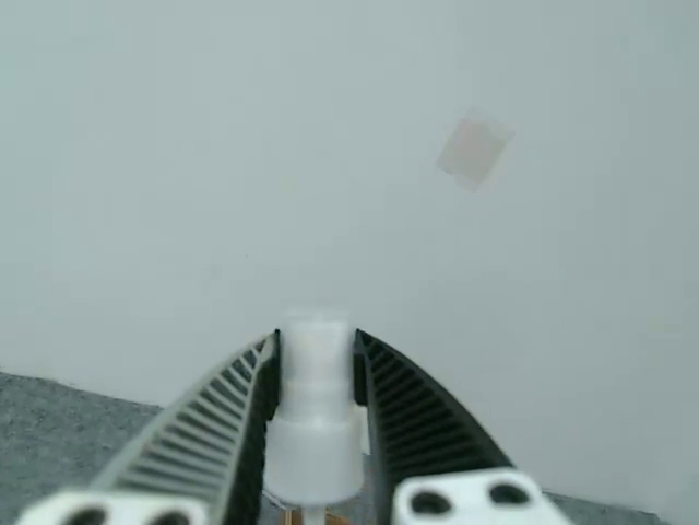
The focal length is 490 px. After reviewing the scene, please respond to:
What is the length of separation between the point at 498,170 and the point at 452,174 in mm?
47

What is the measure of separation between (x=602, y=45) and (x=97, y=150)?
47.3 cm

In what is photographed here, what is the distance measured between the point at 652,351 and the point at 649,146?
0.822 feet

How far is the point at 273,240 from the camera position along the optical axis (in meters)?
0.498

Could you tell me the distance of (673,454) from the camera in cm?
66.0

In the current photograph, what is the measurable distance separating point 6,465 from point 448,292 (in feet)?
1.401

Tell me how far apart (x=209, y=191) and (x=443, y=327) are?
293 millimetres

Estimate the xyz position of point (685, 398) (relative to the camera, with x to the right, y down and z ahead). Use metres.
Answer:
(0.425, 0.163, 0.622)

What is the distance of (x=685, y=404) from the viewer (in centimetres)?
62.5

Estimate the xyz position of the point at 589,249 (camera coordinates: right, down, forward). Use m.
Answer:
(0.261, -0.021, 0.536)

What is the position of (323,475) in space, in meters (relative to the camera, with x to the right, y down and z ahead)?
(-0.006, 0.053, 0.127)

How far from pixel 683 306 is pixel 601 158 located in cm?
21.8

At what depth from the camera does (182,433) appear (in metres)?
0.089

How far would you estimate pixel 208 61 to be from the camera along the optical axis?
42.1cm

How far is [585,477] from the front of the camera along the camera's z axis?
660 mm

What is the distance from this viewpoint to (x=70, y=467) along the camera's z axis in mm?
396

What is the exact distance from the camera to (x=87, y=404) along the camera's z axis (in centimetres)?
46.9

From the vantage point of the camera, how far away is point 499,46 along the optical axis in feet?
1.473
